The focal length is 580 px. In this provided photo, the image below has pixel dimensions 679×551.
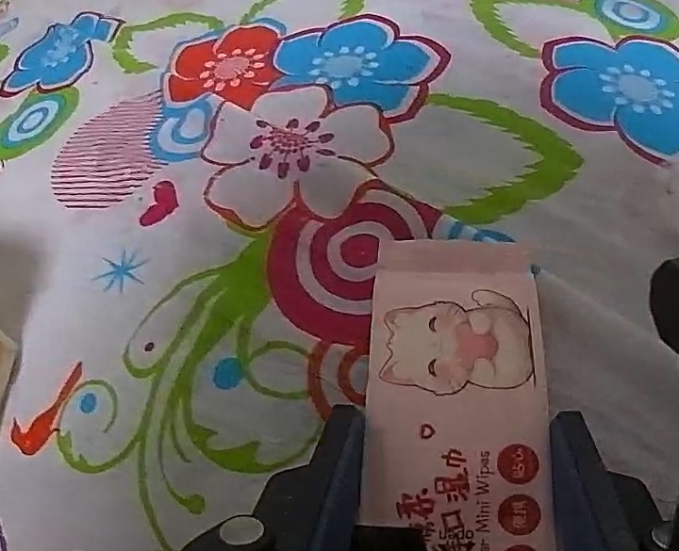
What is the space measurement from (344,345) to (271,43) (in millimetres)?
154

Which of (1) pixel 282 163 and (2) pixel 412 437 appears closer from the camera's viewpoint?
(2) pixel 412 437

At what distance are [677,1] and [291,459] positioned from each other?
27.3 centimetres

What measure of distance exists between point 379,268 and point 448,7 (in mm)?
156

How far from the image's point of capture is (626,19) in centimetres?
22.2

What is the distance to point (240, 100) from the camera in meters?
0.216

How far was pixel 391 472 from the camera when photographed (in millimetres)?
115

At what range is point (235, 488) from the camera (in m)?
0.128

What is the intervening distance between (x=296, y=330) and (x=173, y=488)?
2.03 inches

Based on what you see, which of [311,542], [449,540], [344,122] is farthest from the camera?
[344,122]

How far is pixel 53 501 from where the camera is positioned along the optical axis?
131 mm

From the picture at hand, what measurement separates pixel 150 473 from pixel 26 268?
94mm

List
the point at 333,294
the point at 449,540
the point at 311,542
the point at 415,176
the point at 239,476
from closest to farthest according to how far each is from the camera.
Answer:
the point at 311,542 < the point at 449,540 < the point at 239,476 < the point at 333,294 < the point at 415,176

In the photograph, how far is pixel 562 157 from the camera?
0.568ft

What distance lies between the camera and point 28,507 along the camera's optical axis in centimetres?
13.1

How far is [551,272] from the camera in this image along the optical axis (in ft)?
0.484

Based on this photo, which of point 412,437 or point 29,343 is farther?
point 29,343

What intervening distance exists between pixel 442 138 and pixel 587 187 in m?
0.050

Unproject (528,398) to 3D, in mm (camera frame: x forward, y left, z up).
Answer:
(119, -40, -27)

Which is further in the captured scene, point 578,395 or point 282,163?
point 282,163

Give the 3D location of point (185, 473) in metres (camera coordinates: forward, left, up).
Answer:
(0.132, 0.039, -0.047)

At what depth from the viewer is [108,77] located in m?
0.248

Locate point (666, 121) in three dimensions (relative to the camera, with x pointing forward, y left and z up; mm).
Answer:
(178, -114, 56)
